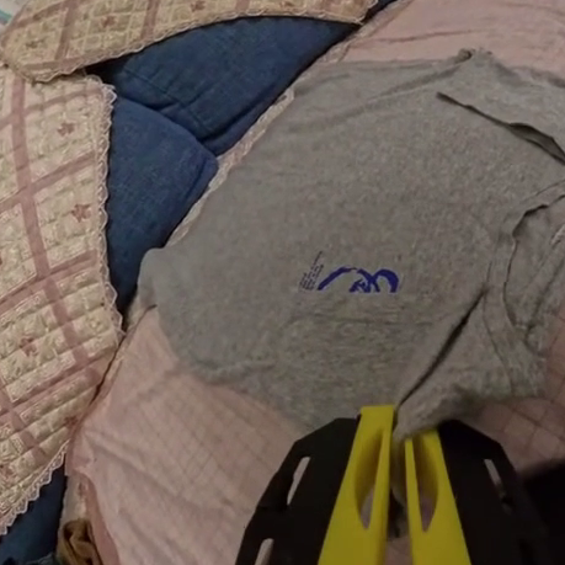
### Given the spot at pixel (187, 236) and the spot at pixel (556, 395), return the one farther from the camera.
Looks like the spot at pixel (187, 236).

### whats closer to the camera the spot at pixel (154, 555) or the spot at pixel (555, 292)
The spot at pixel (555, 292), by the look of it.

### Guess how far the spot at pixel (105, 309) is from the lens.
Its depth is about 0.617 metres.

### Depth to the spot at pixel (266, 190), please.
It's 0.521 metres away.

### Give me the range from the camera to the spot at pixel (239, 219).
Roughly 0.525 metres from the viewpoint.

